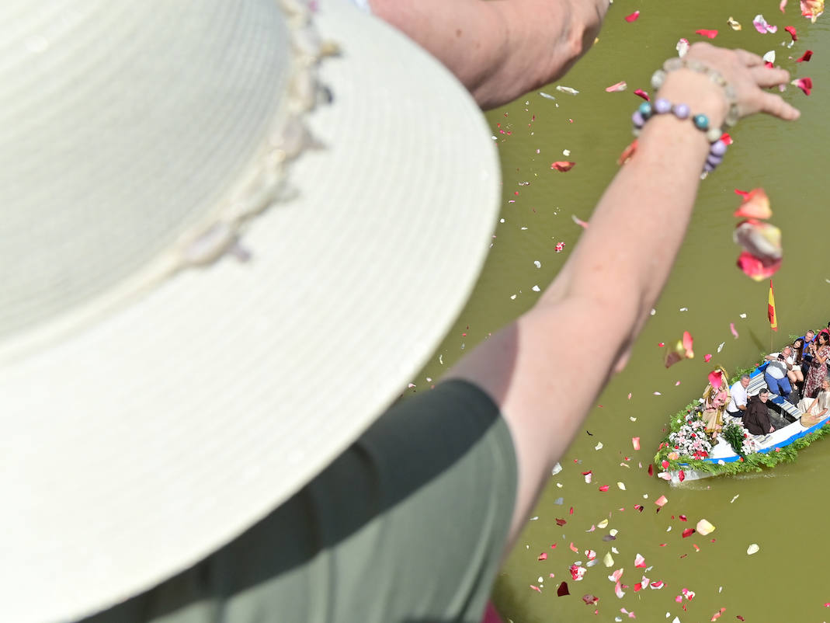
front-most of the point at (125, 199), the beaded bracelet at (682, 116): The point at (125, 199)
spatial distance the point at (241, 309) to the beaded bracelet at (682, 116): 37.4 cm
sensor-to-point at (326, 399) distance: 65.3 cm
the point at (47, 459) z-depth: 62.1 cm
the point at (241, 309) z-depth: 64.6 cm
3D distance between the point at (125, 199) and the point at (47, 459): 14.6 cm
